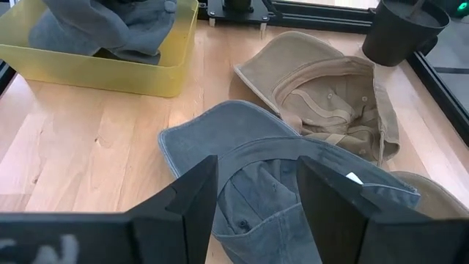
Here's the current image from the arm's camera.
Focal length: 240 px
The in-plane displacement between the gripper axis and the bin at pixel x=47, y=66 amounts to 263 mm to the left and 25 mm up.
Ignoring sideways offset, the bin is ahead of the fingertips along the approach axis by 234 mm.
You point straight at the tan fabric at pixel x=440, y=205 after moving 223 mm to the right and 116 mm down.
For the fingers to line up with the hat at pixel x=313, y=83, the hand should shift 125 mm to the right.
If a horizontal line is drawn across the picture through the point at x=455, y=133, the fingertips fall below it.
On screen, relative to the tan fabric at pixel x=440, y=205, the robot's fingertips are higher.
